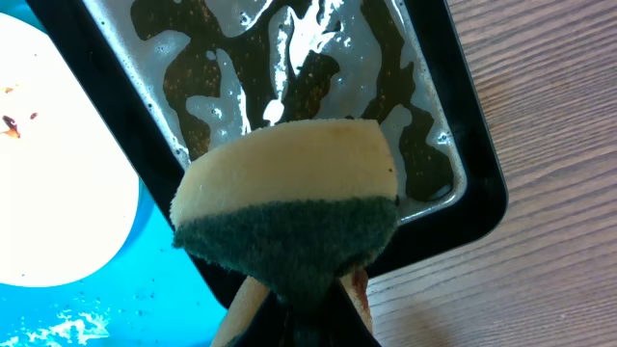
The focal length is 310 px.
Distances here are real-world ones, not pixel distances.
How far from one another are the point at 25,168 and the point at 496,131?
327 millimetres

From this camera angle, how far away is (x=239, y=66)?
0.20 metres

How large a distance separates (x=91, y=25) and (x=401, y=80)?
0.631 ft

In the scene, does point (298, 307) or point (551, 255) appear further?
point (551, 255)

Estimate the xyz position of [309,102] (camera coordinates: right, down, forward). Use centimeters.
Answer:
(0.3, -4.5, 20.0)

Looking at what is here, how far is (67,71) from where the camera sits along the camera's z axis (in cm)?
19.8

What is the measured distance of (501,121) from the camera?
0.657 feet

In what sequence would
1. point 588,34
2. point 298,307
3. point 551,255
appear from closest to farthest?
1. point 298,307
2. point 588,34
3. point 551,255

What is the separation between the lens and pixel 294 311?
73mm

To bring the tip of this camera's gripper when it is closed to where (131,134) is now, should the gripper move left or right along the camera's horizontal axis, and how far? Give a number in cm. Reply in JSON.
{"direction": "left", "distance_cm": 10.9}

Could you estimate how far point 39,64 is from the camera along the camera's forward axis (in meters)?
0.20

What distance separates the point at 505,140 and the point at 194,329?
276mm

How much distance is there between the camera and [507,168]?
0.21m

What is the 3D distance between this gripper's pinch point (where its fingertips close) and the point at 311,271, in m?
0.03

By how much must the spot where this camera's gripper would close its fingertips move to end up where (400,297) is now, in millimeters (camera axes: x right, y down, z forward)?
(74, 62, 146)

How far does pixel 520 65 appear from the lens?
0.19 meters

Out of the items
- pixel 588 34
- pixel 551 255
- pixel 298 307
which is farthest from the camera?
pixel 551 255

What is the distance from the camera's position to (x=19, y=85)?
20.3cm

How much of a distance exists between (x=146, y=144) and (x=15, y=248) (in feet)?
0.49

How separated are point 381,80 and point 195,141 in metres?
0.13

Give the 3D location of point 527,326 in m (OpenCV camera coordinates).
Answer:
(0.174, 0.120, 0.242)

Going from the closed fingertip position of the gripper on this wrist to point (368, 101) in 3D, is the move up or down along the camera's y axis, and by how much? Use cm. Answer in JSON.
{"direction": "up", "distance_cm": 8.0}

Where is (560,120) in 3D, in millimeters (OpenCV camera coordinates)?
(163, -33, 198)

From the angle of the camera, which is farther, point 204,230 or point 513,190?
point 513,190

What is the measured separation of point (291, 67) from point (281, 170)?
138 millimetres

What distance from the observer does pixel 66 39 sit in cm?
17.5

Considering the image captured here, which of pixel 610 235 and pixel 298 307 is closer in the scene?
pixel 298 307
